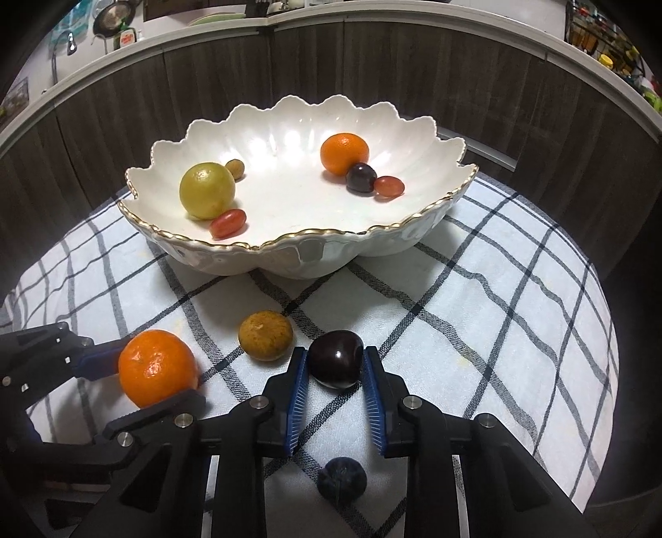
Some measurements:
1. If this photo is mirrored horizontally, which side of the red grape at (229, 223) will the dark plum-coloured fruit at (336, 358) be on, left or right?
left
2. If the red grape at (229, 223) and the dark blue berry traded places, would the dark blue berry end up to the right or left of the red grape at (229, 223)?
left
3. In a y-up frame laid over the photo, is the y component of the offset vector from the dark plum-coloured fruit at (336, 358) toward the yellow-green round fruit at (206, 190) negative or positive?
positive
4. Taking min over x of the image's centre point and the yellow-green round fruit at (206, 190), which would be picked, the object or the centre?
the object
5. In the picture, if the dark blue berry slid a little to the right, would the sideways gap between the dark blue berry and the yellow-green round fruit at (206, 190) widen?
yes
